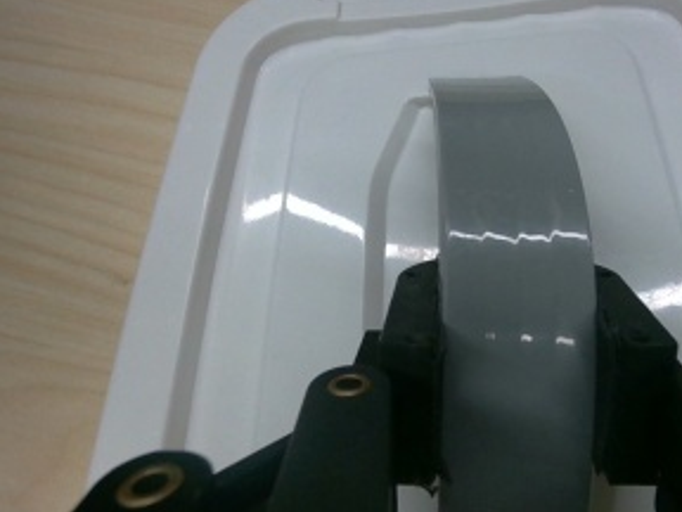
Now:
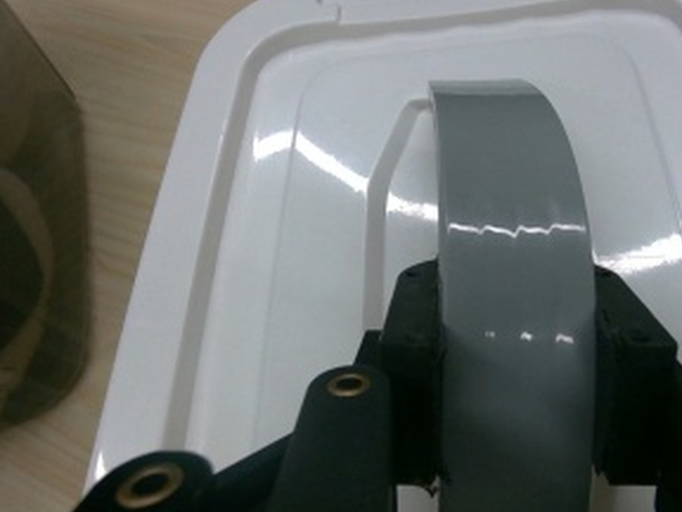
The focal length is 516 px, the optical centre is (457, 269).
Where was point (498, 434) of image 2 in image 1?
moved
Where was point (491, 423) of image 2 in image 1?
moved
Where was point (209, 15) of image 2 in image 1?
out of view
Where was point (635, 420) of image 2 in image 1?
on the gripper
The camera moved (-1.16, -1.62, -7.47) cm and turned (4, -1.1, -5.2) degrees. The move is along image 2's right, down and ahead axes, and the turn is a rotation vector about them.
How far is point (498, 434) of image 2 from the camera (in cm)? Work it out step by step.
Same point in image 1: it moved, so can't triangulate
Depth by eye ≈ 7.4 cm
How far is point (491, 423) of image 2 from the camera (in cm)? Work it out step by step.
Same point in image 1: it moved, so can't triangulate
Depth by eye ≈ 7.4 cm
